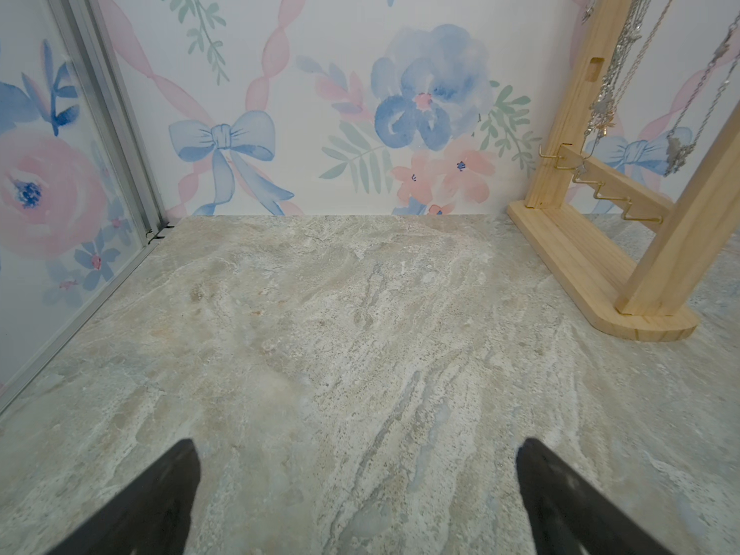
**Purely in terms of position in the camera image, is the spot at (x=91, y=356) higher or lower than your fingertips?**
In the camera image, the spot at (x=91, y=356) appears higher than the fingertips.

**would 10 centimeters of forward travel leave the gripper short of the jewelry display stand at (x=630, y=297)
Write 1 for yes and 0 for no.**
1

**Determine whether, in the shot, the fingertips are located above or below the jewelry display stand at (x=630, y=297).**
The fingertips appear below the jewelry display stand at (x=630, y=297) in the shot.

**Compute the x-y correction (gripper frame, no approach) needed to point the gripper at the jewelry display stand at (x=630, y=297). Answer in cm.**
The in-plane displacement from the gripper axis to the jewelry display stand at (x=630, y=297) amounts to 23.0 centimeters right and 6.5 centimeters down.

